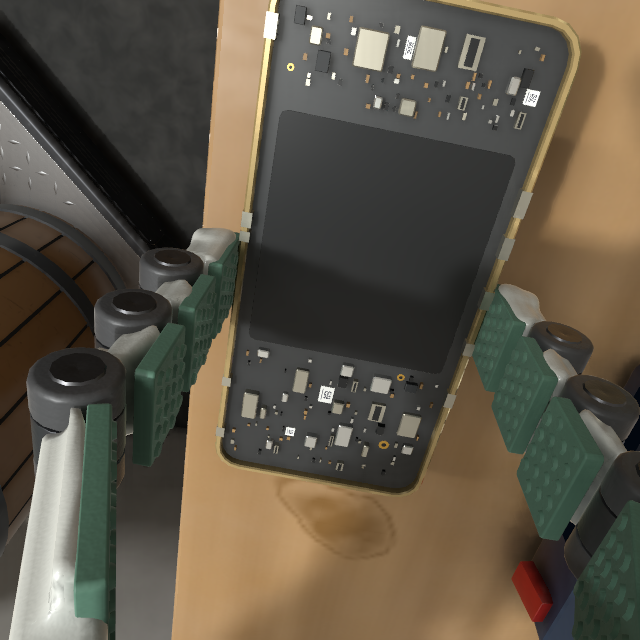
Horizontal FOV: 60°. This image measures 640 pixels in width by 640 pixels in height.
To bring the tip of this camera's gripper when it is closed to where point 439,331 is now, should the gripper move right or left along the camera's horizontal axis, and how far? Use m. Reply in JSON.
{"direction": "right", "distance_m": 0.025}

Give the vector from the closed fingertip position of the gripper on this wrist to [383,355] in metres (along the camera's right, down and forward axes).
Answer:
(0.009, 0.012, 0.020)

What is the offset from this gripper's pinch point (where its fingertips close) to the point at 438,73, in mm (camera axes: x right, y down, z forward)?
(17, -58, -18)

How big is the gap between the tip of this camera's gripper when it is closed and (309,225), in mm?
29

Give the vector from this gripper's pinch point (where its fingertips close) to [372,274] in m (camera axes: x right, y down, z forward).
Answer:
(0.004, -0.012, 0.007)

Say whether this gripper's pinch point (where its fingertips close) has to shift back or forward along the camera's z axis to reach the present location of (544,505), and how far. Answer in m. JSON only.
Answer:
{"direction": "back", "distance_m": 0.043}

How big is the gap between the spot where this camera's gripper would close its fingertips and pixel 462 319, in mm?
33

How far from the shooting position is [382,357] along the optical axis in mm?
169

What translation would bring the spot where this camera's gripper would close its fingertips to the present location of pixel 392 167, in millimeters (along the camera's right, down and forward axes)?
(8, -38, -7)

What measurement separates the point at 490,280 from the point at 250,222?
6.8cm

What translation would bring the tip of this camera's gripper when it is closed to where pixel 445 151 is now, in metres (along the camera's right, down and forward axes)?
(0.021, -0.042, -0.010)

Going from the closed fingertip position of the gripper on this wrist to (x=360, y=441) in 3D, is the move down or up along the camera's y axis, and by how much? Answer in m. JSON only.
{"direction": "down", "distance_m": 0.041}

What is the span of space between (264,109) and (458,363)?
91mm

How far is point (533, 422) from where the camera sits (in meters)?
0.123

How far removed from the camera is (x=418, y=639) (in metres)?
0.326

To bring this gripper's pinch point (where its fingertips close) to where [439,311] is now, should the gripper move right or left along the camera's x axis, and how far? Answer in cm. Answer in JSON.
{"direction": "right", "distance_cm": 2.4}

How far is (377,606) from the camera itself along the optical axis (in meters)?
0.314

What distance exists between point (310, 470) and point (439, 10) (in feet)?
0.471

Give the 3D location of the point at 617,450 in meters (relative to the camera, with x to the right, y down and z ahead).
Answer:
(0.054, 0.024, 0.101)

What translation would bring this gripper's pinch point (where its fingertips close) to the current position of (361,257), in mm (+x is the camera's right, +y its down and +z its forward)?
(1, -17, 5)
